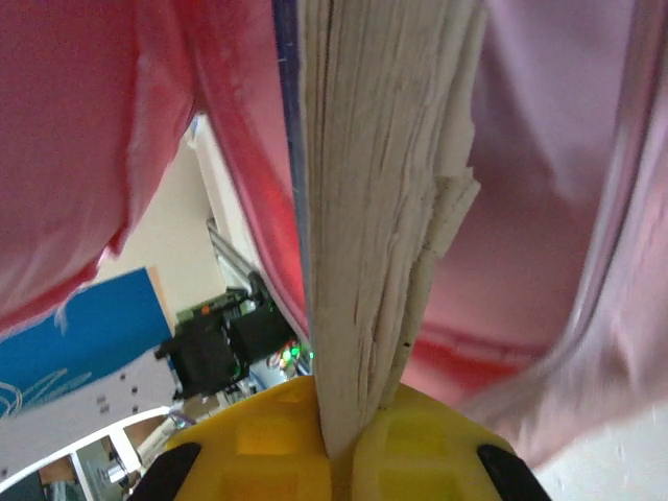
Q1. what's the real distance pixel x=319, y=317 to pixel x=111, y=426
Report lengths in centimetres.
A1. 42 centimetres

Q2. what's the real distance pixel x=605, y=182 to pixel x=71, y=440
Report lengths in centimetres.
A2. 46 centimetres

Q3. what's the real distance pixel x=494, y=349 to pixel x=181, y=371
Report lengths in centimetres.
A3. 33 centimetres

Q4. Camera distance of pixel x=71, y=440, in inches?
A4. 15 inches

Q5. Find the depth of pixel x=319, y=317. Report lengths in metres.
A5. 0.06 metres

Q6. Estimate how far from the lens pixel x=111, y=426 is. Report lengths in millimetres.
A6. 390 millimetres

